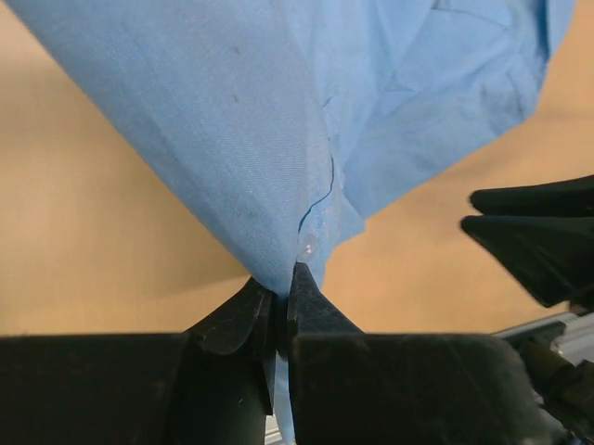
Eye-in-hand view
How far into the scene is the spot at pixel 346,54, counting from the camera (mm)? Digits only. 246
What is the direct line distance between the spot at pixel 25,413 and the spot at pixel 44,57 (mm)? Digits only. 235
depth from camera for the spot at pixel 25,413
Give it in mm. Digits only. 30
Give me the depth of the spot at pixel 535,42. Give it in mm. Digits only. 302
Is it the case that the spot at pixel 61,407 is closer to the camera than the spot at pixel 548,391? Yes
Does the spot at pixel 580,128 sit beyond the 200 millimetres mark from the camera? Yes
